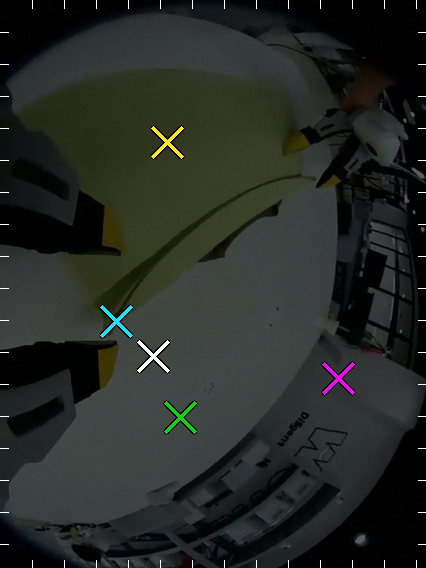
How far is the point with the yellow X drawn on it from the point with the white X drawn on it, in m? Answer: 0.196 m
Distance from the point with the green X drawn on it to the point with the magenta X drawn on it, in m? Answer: 2.406 m
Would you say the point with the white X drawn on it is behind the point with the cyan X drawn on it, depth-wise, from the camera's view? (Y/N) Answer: Y
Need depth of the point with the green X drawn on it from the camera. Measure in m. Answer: 0.251 m
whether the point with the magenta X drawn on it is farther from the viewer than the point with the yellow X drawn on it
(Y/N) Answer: Y
